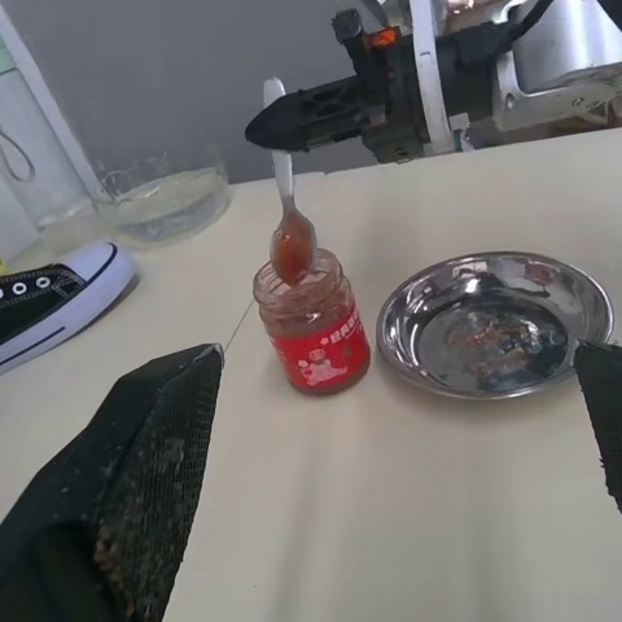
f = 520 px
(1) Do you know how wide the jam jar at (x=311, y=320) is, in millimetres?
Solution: Around 54 mm.
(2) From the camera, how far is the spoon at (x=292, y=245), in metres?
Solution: Around 0.283 m.
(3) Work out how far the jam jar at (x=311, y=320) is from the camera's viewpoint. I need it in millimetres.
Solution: Around 291 mm.
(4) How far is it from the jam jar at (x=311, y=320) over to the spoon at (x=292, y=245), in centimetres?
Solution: Around 4.3 cm.
